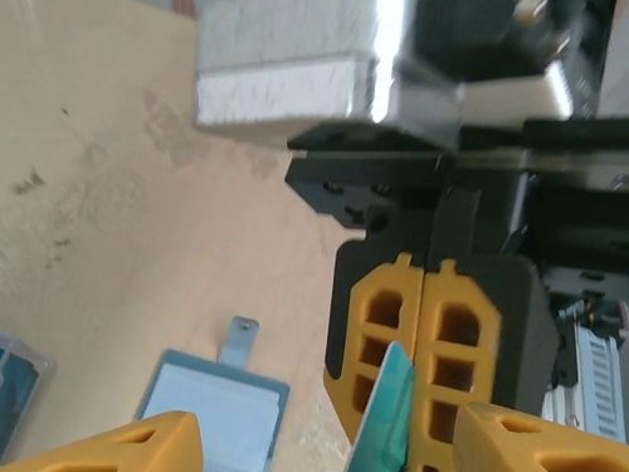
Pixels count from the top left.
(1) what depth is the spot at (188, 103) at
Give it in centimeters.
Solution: approximately 55.6 cm
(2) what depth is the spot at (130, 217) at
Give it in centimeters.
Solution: approximately 45.7 cm
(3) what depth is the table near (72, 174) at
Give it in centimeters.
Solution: approximately 46.9 cm
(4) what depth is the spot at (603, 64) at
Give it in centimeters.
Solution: approximately 15.4 cm
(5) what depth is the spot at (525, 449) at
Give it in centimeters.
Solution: approximately 7.0 cm
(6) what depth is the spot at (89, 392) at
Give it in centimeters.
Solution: approximately 36.4 cm
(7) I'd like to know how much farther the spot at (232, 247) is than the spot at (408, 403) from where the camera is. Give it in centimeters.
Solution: approximately 34.3 cm
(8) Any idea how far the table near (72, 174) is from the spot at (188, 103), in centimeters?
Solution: approximately 15.3 cm
